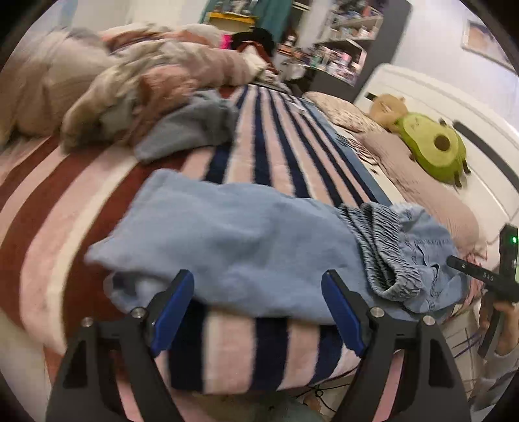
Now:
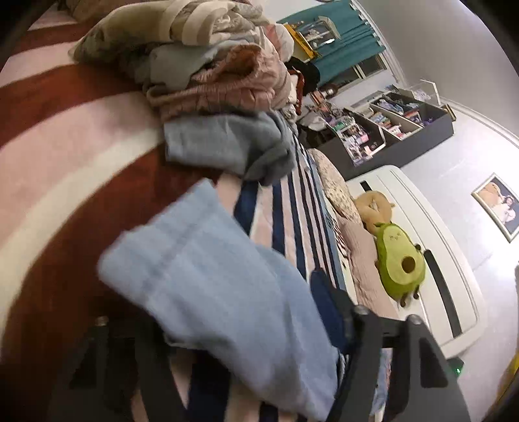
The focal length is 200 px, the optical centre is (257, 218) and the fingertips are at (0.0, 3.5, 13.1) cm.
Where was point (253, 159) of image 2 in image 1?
[206, 129]
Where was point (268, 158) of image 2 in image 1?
[214, 121]
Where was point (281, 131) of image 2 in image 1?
[208, 99]
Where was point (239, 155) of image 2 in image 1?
[190, 132]
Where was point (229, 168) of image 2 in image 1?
[194, 144]
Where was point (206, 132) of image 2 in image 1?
[157, 134]
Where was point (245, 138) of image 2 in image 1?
[189, 120]
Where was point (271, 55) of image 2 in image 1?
[159, 68]
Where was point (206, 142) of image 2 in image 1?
[161, 139]
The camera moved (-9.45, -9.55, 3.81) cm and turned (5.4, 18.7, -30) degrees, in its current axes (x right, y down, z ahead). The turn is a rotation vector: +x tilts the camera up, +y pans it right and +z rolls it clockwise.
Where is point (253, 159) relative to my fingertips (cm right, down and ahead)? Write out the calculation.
Match in image 1: (206, 129)
Lens distortion: small
Without the rotation = (206, 129) rotated by (-5.4, -18.7, 30) degrees = (188, 111)
Parallax in x = 188 - 253 = -65 px
Pixels from centre = 188 - 257 = -69 px
Depth = (focal length × move right - pixels from centre × move ahead) / parallax = (200 × (-9.45) - (-69) × 3.81) / (-65) = (-1890 - (-262.89)) / (-65) = -1627.11 / (-65) = 25.0 cm
Right of the camera ≈ -0.6 cm
Down from the camera ≈ -7.6 cm
From the fingertips = (right, down, depth) - fingertips = (-0.6, -7.6, 25.0) - (0.0, 3.5, 13.1) = (-0.6, -11.1, 11.9) cm
Between the fingers? no
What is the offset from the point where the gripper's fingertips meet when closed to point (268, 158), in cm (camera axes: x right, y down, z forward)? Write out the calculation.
Match in image 1: (214, 121)
Lens distortion: large, but it mostly cancels out here
Without the rotation = (214, 121) rotated by (-5.4, -18.7, 30) degrees = (200, 110)
Parallax in x = 200 - 268 = -68 px
Pixels from centre = 200 - 257 = -57 px
Depth = (focal length × move right - pixels from centre × move ahead) / parallax = (200 × (-9.45) - (-57) × 3.81) / (-68) = (-1890 - (-217.17)) / (-68) = -1672.83 / (-68) = 24.6 cm
Right of the camera ≈ 1.4 cm
Down from the camera ≈ -7.6 cm
From the fingertips = (right, down, depth) - fingertips = (1.4, -7.6, 24.6) - (0.0, 3.5, 13.1) = (1.4, -11.1, 11.5) cm
Between the fingers? no
